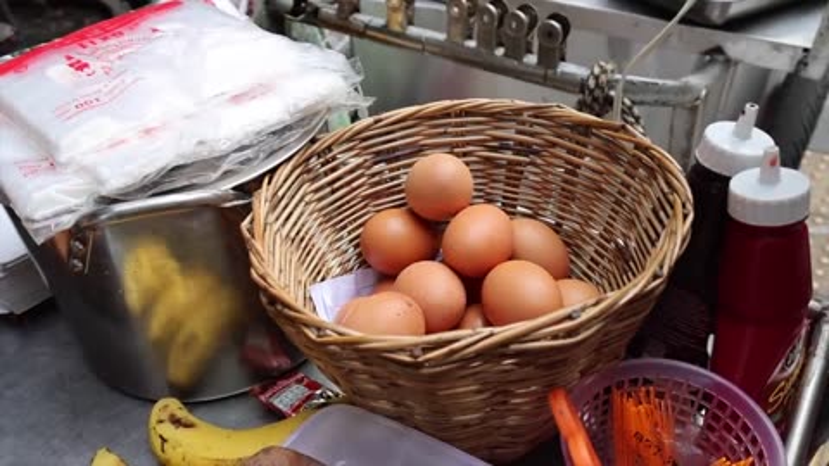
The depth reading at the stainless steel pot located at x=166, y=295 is 0.880 m.
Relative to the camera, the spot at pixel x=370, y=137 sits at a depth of 0.935 m.
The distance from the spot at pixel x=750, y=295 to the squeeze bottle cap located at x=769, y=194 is 0.074 m.
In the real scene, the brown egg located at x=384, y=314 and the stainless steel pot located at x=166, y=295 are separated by 0.190 m, point to point.
